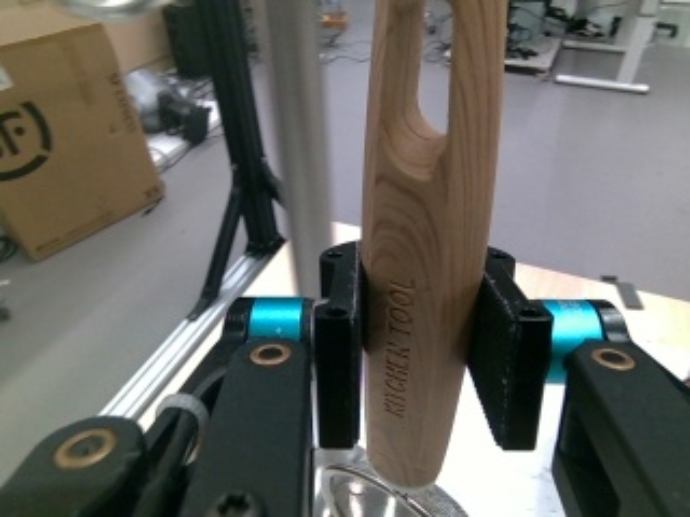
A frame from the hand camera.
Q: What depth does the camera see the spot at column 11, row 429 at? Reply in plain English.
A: Somewhere near 1.14 m.
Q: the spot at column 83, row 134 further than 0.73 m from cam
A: Yes.
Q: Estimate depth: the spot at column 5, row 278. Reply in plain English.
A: Somewhere near 1.57 m.
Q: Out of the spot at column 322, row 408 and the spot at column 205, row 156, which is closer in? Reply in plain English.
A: The spot at column 322, row 408 is nearer.
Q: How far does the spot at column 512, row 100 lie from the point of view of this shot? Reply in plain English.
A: Maybe 2.51 m.
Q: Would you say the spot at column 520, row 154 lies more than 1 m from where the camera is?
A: Yes.
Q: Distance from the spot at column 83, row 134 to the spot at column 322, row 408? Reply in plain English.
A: Somewhere around 1.77 m.
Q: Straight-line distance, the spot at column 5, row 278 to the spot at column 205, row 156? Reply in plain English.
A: Around 0.94 m, point to point.
